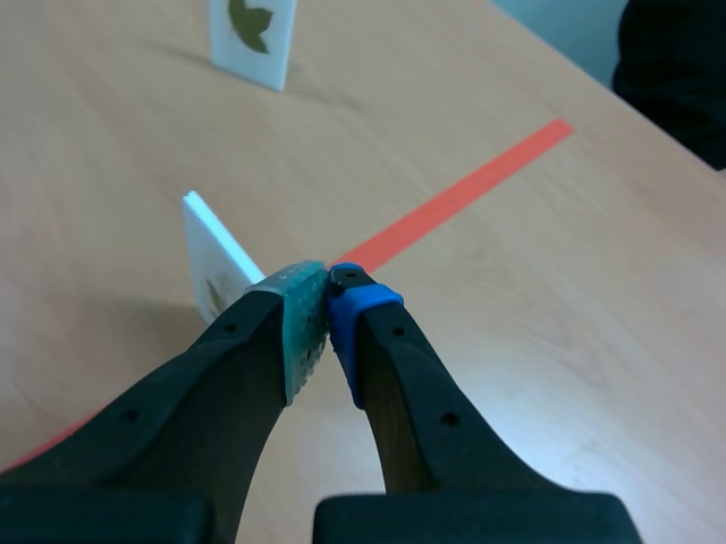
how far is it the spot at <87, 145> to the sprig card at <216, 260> ~7.5in
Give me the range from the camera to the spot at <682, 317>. ~12.5in
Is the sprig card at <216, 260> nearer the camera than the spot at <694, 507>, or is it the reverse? The sprig card at <216, 260>
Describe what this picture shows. A black gripper with teal and blue fingertips is closed above a wood-look surface with a red stripe and white cards that have green markings.
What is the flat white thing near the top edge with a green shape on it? It is a white card or tile with a green leaf-like picture on it.
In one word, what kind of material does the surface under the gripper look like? Wood
